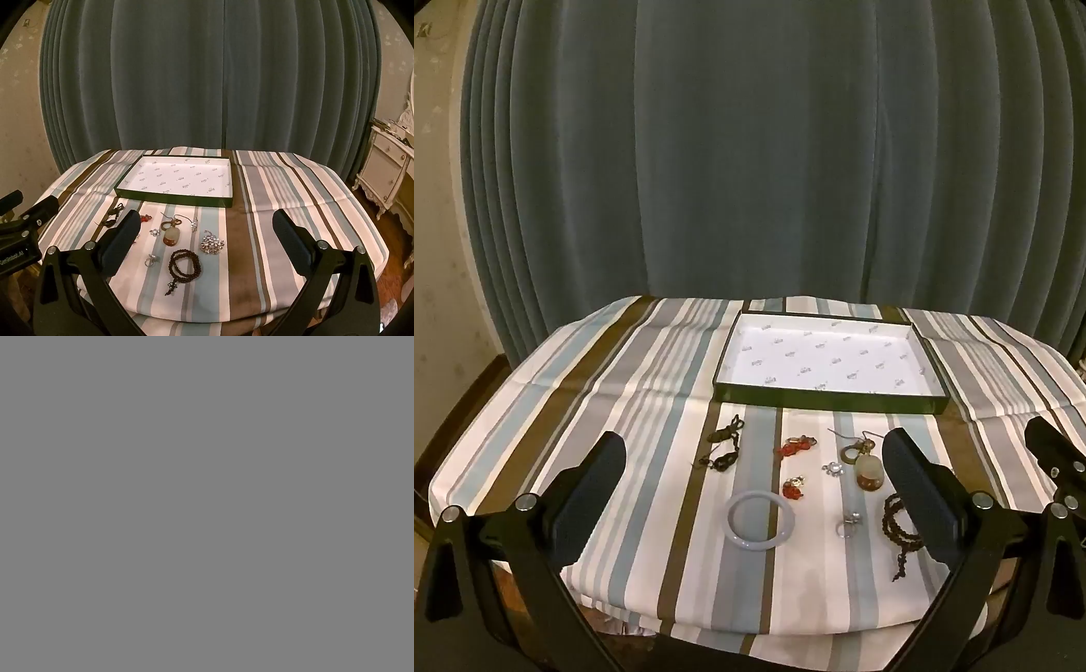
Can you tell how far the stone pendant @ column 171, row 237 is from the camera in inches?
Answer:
Approximately 11.9in.
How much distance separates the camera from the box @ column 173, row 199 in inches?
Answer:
Approximately 15.3in.
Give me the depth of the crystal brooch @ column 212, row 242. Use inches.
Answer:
Approximately 11.6in.
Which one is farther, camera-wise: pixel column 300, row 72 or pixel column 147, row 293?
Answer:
Pixel column 300, row 72.
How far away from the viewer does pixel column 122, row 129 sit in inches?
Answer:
Approximately 35.3in.
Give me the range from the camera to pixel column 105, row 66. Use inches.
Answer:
Approximately 26.4in.
